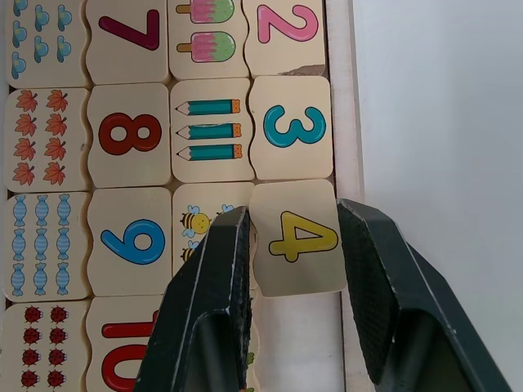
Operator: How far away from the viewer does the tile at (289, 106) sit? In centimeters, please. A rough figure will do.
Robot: 11
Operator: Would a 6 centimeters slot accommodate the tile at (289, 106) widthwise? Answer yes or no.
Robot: yes
